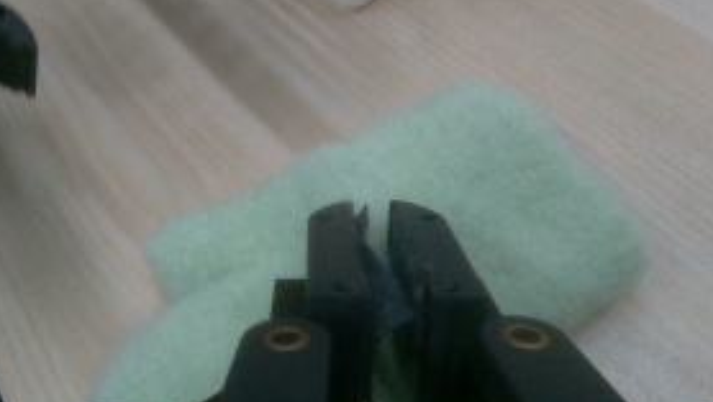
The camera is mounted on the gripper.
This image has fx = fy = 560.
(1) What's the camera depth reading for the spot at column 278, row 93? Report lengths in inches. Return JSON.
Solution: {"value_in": 6.3}
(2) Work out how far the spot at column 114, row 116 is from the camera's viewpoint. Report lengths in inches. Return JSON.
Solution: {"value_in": 6.6}
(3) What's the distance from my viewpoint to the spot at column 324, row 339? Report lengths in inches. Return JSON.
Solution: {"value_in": 2.7}
